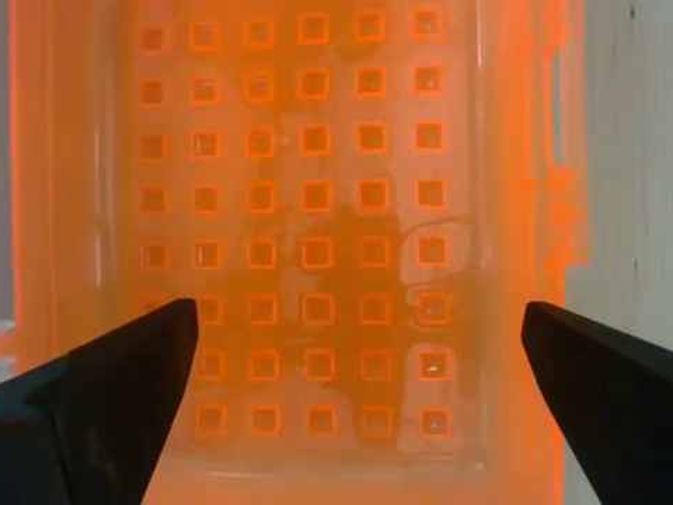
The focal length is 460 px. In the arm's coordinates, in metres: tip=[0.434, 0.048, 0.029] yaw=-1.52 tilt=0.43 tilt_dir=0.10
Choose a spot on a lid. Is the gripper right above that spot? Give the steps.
Lid: pixel (318, 211)
Going straight down, the gripper lands at: (355, 321)
Offset right in the picture ≈ -0.010 m
Offset up in the picture ≈ 0.034 m
Picture right, in the arm's axes = (cos(yaw), sin(yaw)) = (cos(-1.52), sin(-1.52)) = (0.051, -0.999)
Picture up, in the arm's axes = (-sin(yaw), cos(yaw)) = (0.999, 0.051)
Move = offset right · picture right + offset up · picture up = -0.010 · (0.051, -0.999) + 0.034 · (0.999, 0.051) = (0.033, 0.012) m
Target = tip + move = (0.434, 0.048) + (0.033, 0.012) = (0.467, 0.060) m
Length of the move = √(0.033² + 0.012²) = 0.035 m
Lined up (within 0.02 m)? 0.035 ≥ 0.02, so no
